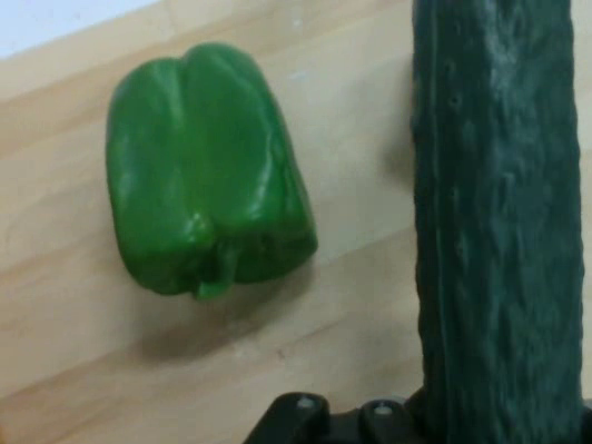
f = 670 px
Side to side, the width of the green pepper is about 63 mm.
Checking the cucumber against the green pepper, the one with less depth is the cucumber.
